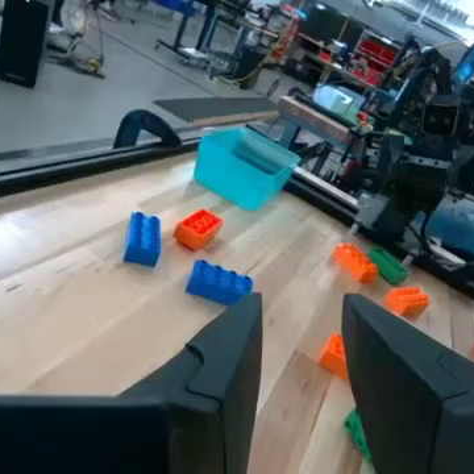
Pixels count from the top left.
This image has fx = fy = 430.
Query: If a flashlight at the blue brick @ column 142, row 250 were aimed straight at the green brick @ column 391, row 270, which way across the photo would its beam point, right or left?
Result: right
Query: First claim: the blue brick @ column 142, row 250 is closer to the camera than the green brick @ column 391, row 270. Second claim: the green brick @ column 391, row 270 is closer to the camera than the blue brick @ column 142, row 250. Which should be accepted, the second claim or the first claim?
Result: the first claim
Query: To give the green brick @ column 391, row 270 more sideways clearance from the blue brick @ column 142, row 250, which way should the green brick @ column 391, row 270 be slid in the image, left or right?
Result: right
